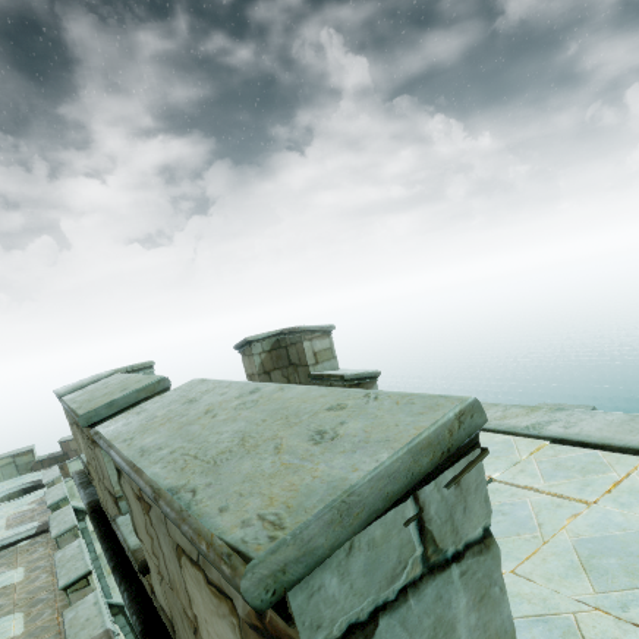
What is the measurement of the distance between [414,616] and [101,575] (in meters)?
23.6

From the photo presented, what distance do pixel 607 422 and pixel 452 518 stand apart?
12.6ft

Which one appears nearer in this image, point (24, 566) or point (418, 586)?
point (418, 586)

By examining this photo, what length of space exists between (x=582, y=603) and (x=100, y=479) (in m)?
3.76

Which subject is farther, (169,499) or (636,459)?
(636,459)

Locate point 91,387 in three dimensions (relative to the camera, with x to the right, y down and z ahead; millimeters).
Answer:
(-2294, 750, 5045)

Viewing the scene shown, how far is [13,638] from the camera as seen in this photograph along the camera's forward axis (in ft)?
39.2

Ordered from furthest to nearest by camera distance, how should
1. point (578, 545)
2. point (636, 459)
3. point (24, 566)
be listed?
point (24, 566) > point (636, 459) > point (578, 545)

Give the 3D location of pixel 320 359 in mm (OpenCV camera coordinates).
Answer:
(39, 744, 7935)

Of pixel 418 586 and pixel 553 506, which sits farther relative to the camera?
pixel 553 506

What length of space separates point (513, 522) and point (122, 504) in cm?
277

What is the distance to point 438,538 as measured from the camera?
37.9 inches

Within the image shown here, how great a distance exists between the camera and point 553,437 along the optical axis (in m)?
3.97

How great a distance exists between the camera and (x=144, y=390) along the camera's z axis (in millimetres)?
3575

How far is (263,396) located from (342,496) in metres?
1.01

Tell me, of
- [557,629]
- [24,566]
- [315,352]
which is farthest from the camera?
[24,566]

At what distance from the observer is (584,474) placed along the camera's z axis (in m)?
3.25

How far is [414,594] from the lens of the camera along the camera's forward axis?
0.93m

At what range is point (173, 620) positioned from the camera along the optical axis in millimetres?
2211

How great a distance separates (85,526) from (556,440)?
21.3 metres

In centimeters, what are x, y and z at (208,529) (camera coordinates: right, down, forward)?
(-22, 43, 94)

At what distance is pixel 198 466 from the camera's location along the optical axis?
1.34 m

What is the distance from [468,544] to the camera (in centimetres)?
103
